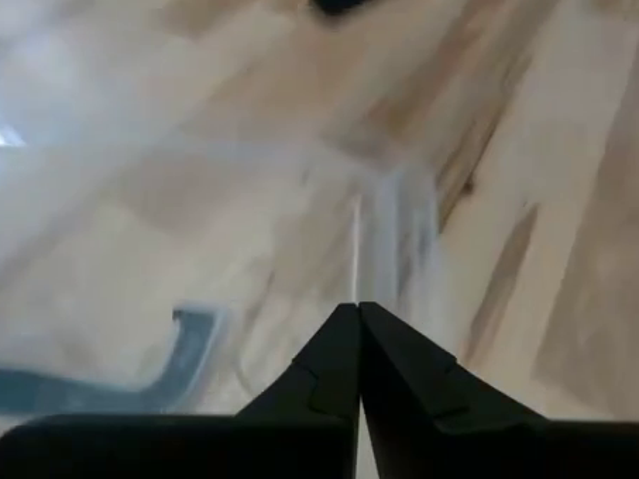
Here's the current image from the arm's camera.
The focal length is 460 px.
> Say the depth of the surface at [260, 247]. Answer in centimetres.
I'd say 18.8 centimetres.
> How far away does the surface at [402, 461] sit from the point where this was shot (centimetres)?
I'd say 6.7 centimetres.
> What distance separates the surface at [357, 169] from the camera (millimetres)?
Estimated at 217 millimetres.
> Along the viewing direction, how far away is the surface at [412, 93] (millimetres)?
253 millimetres.
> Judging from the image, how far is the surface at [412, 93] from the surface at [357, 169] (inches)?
Somewhere around 2.7 inches.
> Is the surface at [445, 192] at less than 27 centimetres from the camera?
yes
